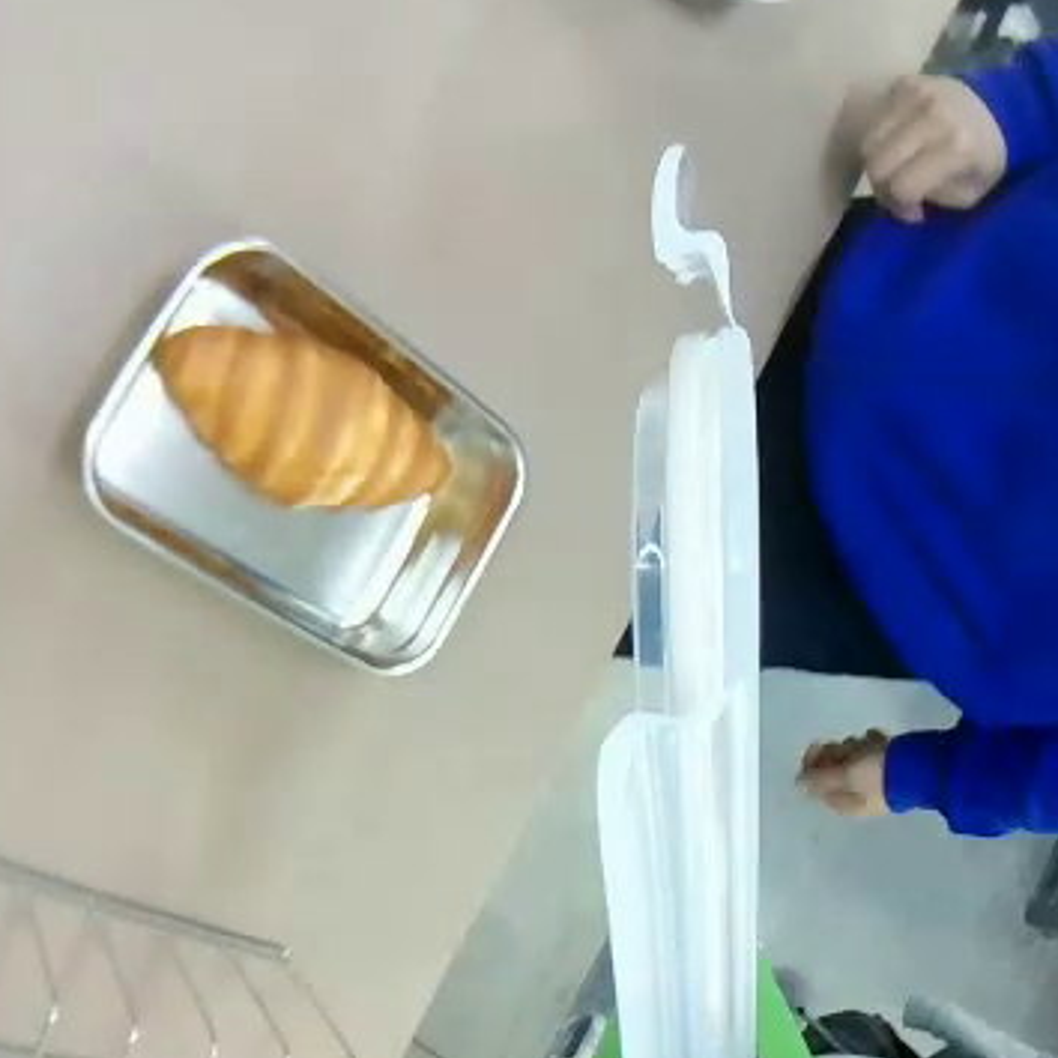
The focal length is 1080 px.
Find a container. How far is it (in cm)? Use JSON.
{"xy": [372, 587], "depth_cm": 51.5}
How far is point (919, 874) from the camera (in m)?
2.639
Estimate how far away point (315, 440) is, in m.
0.432
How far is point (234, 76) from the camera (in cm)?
40.1
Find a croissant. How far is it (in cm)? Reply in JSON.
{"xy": [291, 410], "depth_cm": 42.5}
